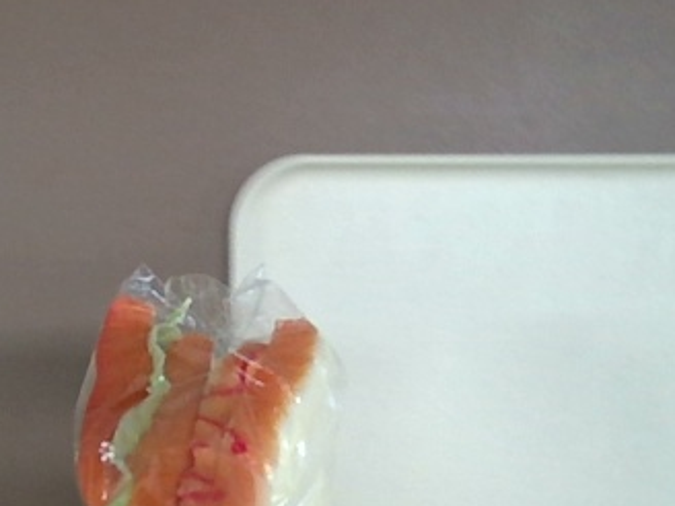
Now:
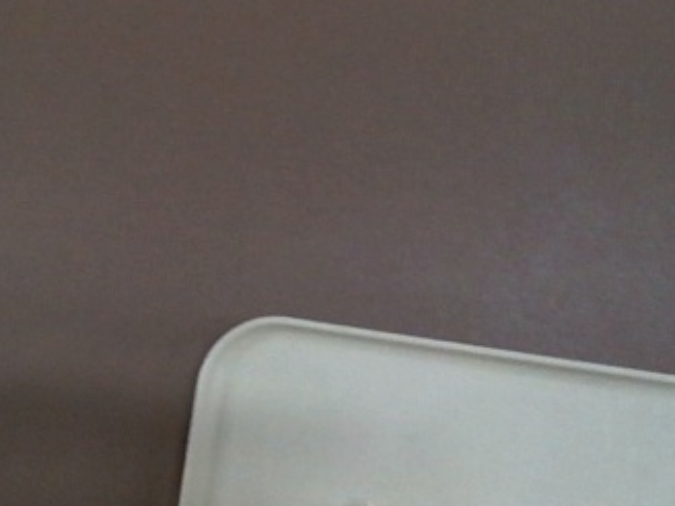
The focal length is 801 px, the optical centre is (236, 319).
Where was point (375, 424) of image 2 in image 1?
[398, 244]
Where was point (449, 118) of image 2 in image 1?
out of view
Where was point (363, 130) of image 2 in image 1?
out of view
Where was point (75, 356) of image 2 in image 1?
[107, 226]
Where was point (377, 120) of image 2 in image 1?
out of view
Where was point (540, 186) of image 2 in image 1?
out of view
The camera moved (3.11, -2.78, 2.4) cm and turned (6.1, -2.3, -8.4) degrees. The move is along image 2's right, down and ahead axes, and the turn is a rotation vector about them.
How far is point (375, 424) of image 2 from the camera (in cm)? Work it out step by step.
Match in image 1: (398, 244)
Lens distortion: small
Without the rotation = (398, 244) rotated by (-6.1, 2.3, 8.4) degrees = (434, 356)
Disparity in y = 356 - 424 = -68 px
Pixels from centre = 356 - 319 = 37 px
Depth = (focal length × move down - pixels from centre × move ahead) / disparity = (801 × (-2.78) - 37 × 2.4) / (-68) = (-2226.78 - 88.8) / (-68) = -2315.58 / (-68) = 34.1 cm
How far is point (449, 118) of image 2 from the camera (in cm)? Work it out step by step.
Match in image 1: out of view, so can't triangulate
Depth ≈ 34.2 cm
